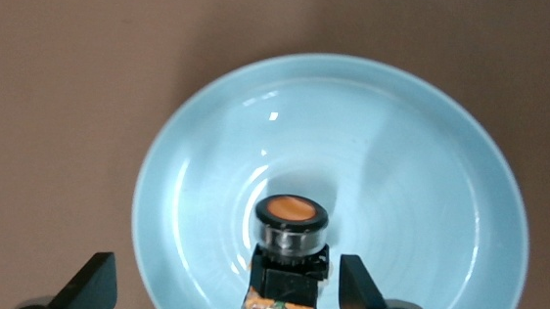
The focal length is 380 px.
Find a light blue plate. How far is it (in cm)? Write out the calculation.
Position in the image: (346, 129)
Edge pixels: (133, 242), (509, 168)
Apparent size = √((509 - 133)² + (242 - 168)²) = 383 px
Physical size ≈ 18.2 cm
Distance = focal length × physical size / apparent size = 380 × 18.2 / 383 = 18.1 cm
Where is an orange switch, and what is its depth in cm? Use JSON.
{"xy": [290, 269], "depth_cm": 17.5}
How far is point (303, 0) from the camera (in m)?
0.180
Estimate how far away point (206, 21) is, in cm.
19.1
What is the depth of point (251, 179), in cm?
19.6
